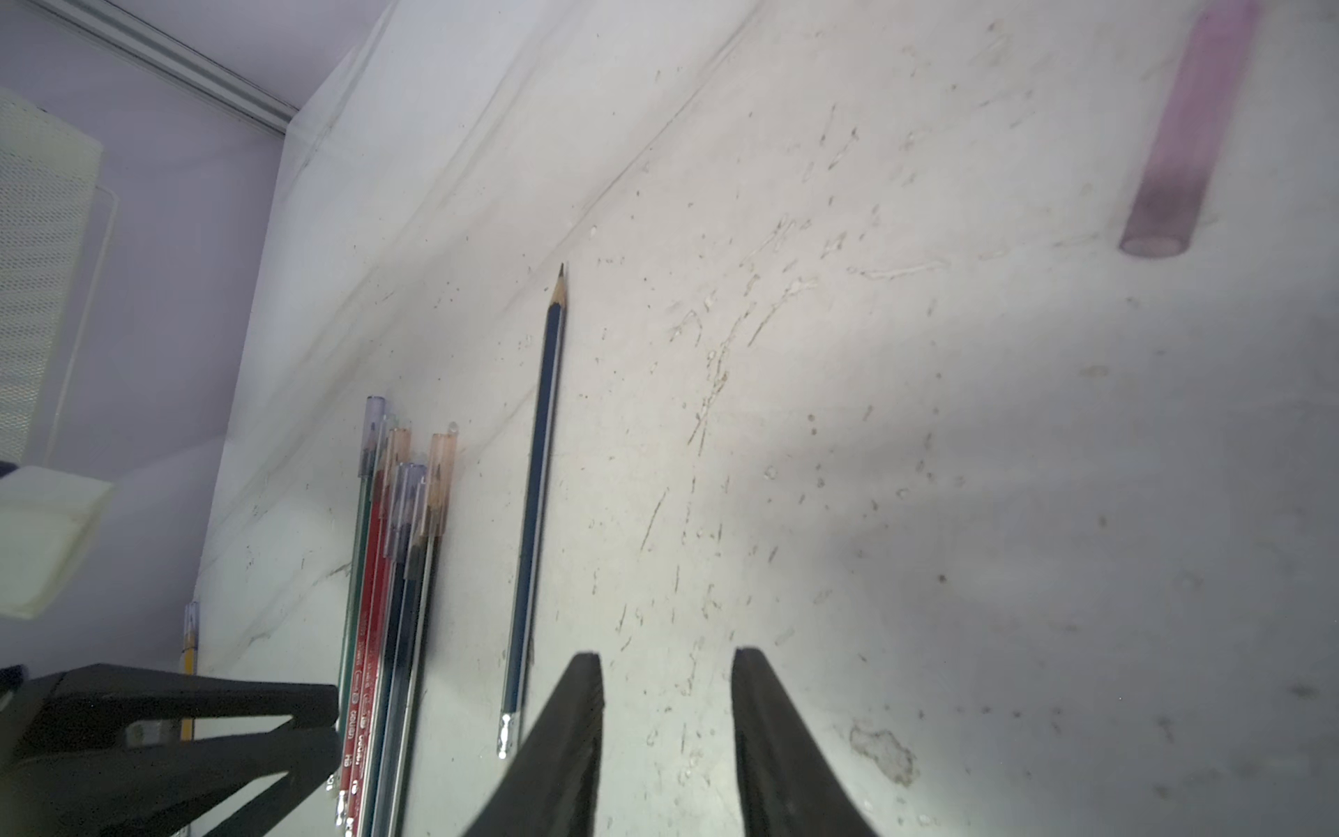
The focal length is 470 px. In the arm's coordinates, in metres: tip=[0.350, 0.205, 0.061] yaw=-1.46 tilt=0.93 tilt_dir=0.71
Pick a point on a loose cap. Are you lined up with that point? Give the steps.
Loose cap: at (1188, 138)
Going straight down, the gripper lands at: (763, 640)
Gap right in the image ~ 0.100 m
Gap up in the image ~ 0.099 m
Image right, in the arm's axes = (cos(yaw), sin(yaw)) = (cos(-1.46), sin(-1.46)) = (0.111, -0.994)
Image up, in the arm's axes = (-sin(yaw), cos(yaw)) = (0.994, 0.111)
Move = gap right * image right + gap up * image up = 0.100 * (0.111, -0.994) + 0.099 * (0.994, 0.111) = (0.110, -0.088) m
Goal = tip + move = (0.350, 0.205) + (0.110, -0.088) = (0.460, 0.117) m
Length of the move = sqrt(0.110**2 + (-0.088)**2) = 0.141 m
Lined up (within 0.02 m)? 0.141 >= 0.02, so no
